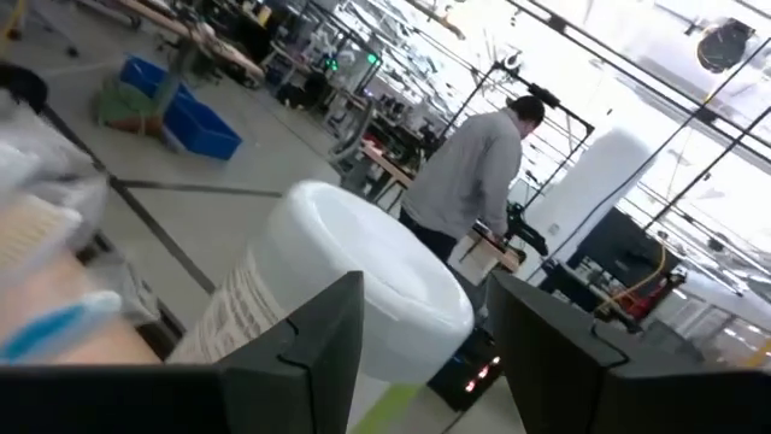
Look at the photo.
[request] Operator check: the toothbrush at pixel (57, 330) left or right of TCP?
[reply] Left, that's it.
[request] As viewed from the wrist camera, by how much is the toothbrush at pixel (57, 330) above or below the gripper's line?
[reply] Approximately 1.5cm down.
